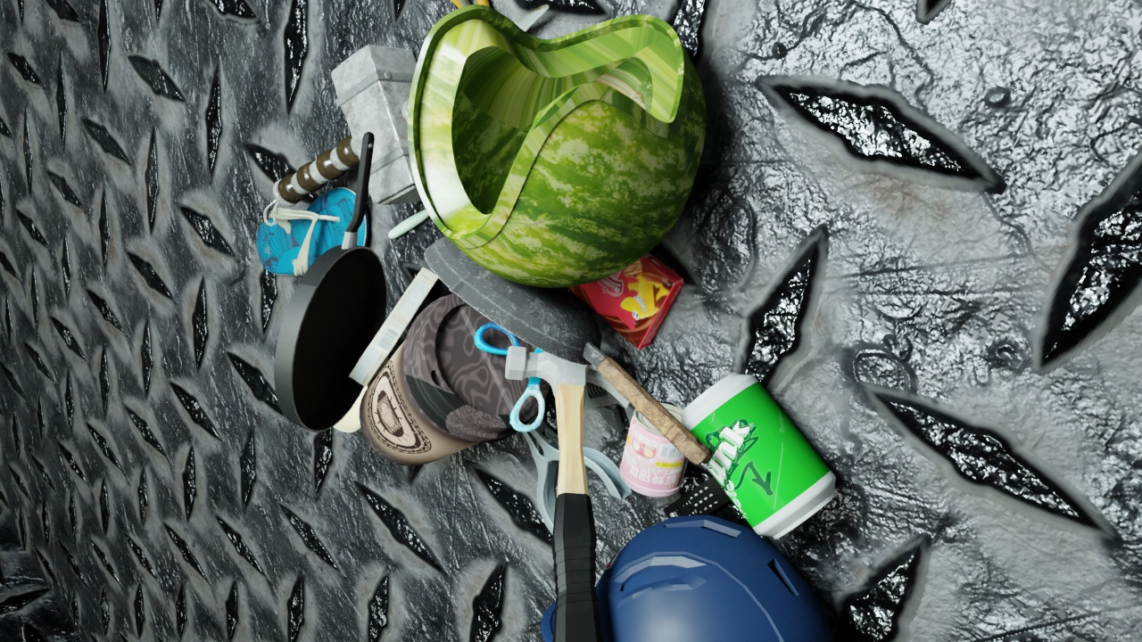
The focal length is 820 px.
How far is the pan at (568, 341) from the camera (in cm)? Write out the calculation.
Edge pixels: (425, 252), (709, 453)
Physical size parallel to the image plane ≈ 33.3 cm
Size in pixels = √((709 − 425)² + (453 − 252)²) = 348 px
Depth = focal length × physical size ÷ size in pixels = 820 × 33.3 ÷ 348 = 78.5 cm
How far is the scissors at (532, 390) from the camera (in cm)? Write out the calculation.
Edge pixels: (473, 334), (582, 385)
Physical size parallel to the image plane ≈ 13.1 cm
Size in pixels = √((582 − 473)² + (385 − 334)²) = 120 px
Depth = focal length × physical size ÷ size in pixels = 820 × 13.1 ÷ 120 = 89.5 cm
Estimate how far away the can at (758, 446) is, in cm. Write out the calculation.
Edge pixels: (705, 390), (807, 519)
Physical size parallel to the image plane ≈ 15.2 cm
Size in pixels = √((807 − 705)² + (519 − 390)²) = 164 px
Depth = focal length × physical size ÷ size in pixels = 820 × 15.2 ÷ 164 = 76.0 cm
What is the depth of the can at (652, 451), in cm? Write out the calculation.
Edge pixels: (662, 403), (661, 497)
Physical size parallel to the image plane ≈ 9.7 cm
Size in pixels = √((662 − 661)² + (497 − 403)²) = 94 px
Depth = focal length × physical size ÷ size in pixels = 820 × 9.7 ÷ 94 = 84.6 cm
